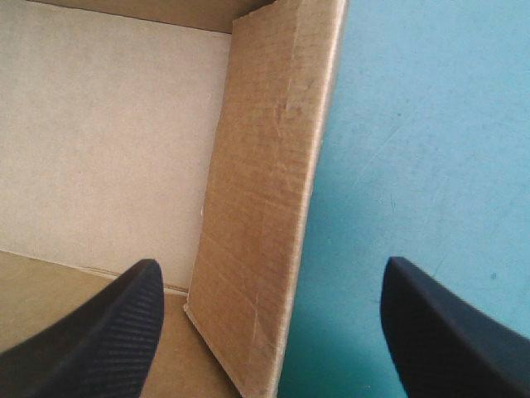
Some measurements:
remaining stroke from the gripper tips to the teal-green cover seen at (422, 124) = 14.8 centimeters
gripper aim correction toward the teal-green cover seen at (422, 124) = right: 9.6 centimeters; up: 1.5 centimeters
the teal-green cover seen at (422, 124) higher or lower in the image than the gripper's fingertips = higher
